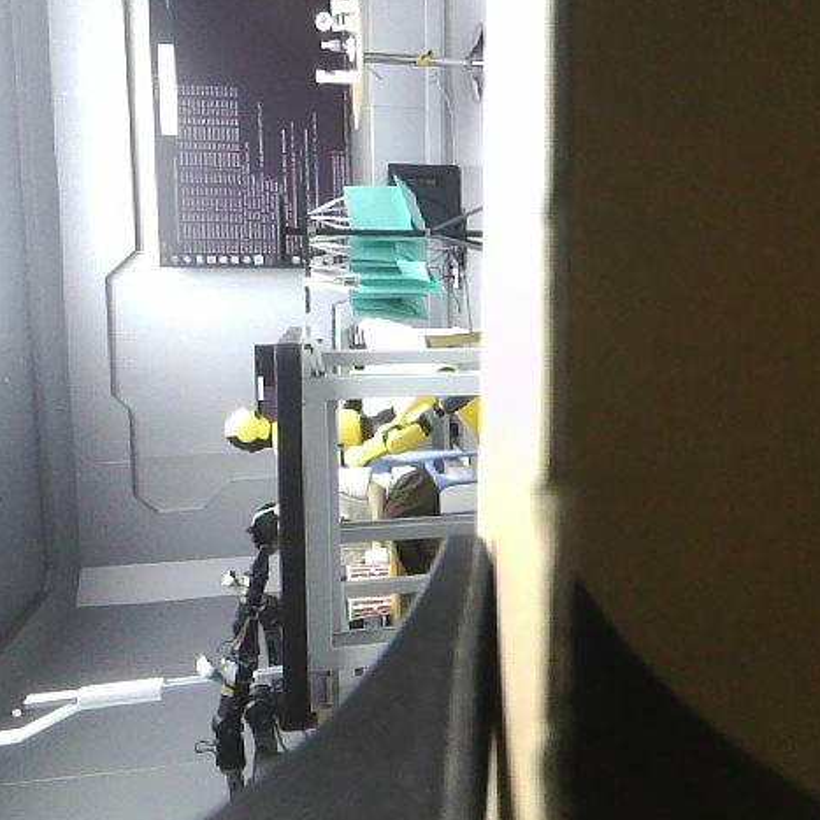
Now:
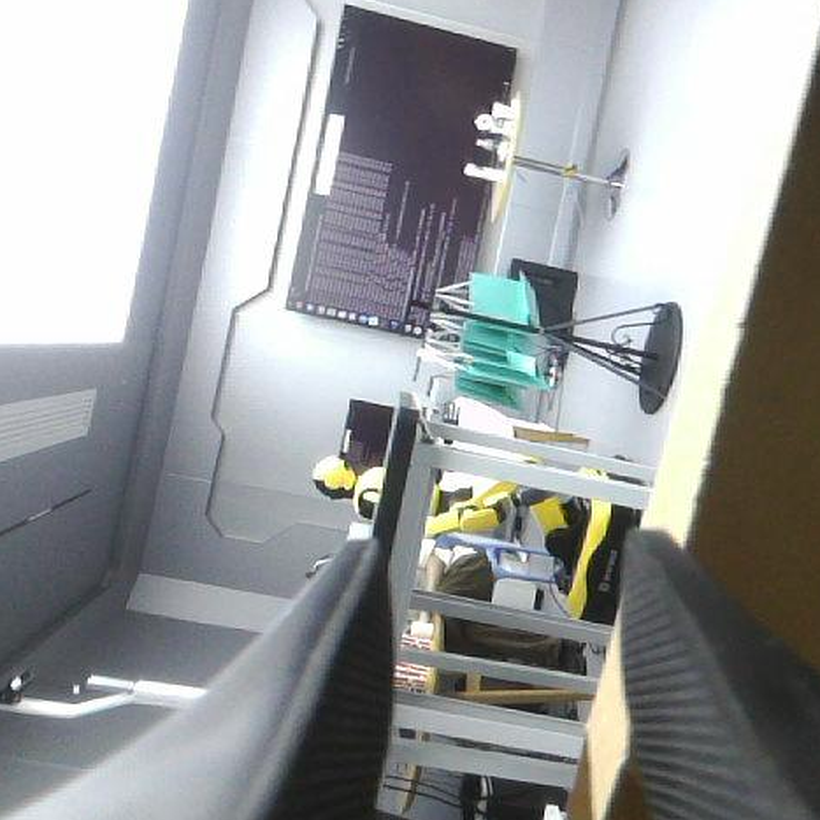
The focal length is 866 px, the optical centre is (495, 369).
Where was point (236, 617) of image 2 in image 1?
[194, 587]
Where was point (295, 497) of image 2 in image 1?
[223, 456]
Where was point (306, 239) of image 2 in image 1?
[165, 187]
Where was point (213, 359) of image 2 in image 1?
[97, 335]
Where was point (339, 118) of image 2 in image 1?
[169, 48]
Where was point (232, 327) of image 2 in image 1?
[109, 297]
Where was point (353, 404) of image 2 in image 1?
[258, 350]
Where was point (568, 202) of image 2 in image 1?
[433, 93]
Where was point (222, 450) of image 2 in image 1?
[133, 426]
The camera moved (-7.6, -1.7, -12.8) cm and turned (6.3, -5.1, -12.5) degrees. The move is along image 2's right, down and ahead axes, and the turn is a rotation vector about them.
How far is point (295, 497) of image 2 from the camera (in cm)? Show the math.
In image 1: (223, 456)
Lens distortion: small
Without the rotation = (223, 456) rotated by (-6.3, 5.1, 12.5) degrees = (280, 497)
Disparity in x = 280 - 295 = -15 px
Pixels from centre = 280 - 495 = -215 px
Depth = (focal length × move right - pixels from centre × move ahead) / disparity = (866 × (-7.6) - (-215) × (-12.8)) / (-15) = (-6581.6 - 2752) / (-15) = -9333.6 / (-15) = 622.2 cm
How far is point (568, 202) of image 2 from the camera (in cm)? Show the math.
In image 1: (433, 93)
Lens distortion: small
Without the rotation = (433, 93) rotated by (-6.3, 5.1, 12.5) degrees = (560, 196)
Disparity in x = 560 - 568 = -8 px, too small to triangulate
Depth ≈ 633.1 cm
